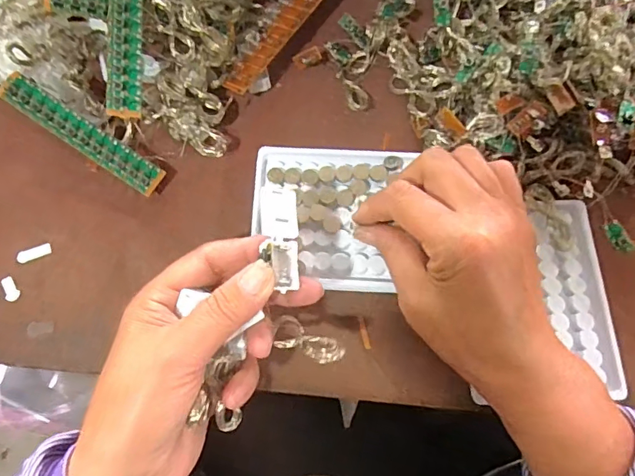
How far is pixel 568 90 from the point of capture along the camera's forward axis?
313 mm

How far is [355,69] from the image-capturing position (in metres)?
0.37

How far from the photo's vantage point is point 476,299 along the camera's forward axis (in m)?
0.24

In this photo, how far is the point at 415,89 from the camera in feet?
1.20

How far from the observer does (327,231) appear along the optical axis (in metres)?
0.31

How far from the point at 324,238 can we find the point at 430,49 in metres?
0.18

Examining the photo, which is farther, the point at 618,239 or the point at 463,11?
the point at 463,11

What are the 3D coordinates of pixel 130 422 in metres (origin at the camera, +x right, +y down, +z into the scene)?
(-0.086, 0.086, 0.211)

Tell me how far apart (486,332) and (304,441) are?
33.0cm

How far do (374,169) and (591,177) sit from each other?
147 mm

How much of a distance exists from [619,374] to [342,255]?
7.34 inches

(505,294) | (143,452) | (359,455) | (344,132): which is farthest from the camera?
(359,455)

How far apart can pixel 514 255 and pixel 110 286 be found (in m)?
0.25

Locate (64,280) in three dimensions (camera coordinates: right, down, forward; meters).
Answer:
(-0.175, 0.029, 0.314)

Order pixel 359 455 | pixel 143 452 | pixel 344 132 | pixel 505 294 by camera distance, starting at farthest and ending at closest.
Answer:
pixel 359 455 → pixel 344 132 → pixel 505 294 → pixel 143 452

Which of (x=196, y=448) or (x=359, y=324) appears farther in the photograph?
(x=359, y=324)

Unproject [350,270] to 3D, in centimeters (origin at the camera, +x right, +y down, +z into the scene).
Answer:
(2.1, 2.1, 30.9)

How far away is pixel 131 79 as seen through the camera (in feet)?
0.99

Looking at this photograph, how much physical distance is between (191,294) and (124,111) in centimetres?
13.9

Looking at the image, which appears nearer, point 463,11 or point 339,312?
point 339,312

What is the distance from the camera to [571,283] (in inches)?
12.96

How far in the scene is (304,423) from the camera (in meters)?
0.51

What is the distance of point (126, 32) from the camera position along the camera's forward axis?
301 mm
